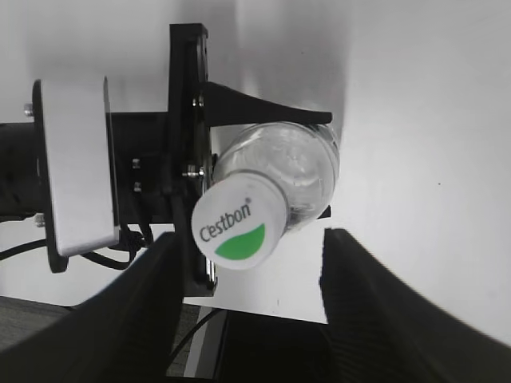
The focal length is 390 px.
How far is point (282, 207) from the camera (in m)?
0.14
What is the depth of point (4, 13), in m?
0.33
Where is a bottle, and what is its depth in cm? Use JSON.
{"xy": [243, 227], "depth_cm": 13.6}
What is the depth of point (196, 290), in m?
0.24
